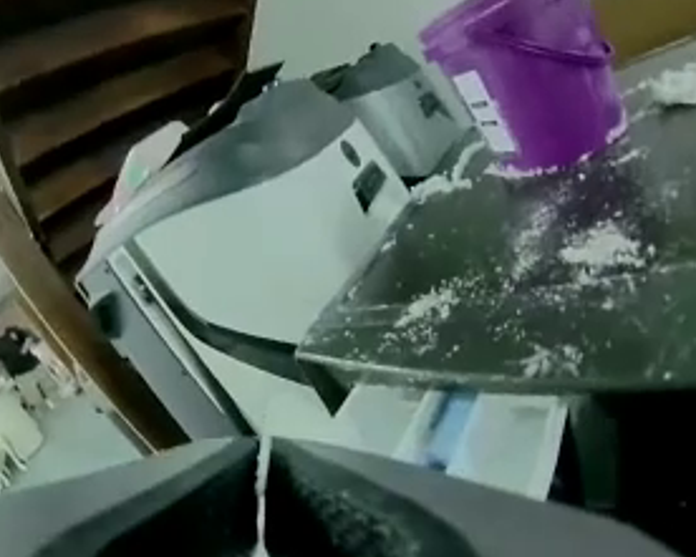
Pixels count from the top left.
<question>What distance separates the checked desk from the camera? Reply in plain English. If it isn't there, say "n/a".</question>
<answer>n/a</answer>
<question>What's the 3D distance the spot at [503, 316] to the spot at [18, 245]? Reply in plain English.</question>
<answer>Measured in 3D, the distance from the spot at [503, 316] to the spot at [18, 245] is 1.556 m.</answer>
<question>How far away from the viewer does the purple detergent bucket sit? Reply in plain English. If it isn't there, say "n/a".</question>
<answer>The purple detergent bucket is at a depth of 0.282 m.</answer>
